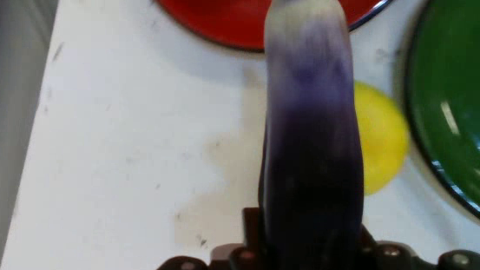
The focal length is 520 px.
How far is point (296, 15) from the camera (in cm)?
13.8
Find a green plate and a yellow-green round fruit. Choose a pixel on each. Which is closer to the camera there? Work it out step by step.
Green plate: pixel (442, 82), depth ≈ 37.7 cm
Yellow-green round fruit: pixel (382, 124), depth ≈ 33.9 cm
Comparison: 33.9 < 37.7
Answer: yellow-green round fruit
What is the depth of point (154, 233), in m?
0.450
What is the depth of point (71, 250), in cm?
47.4
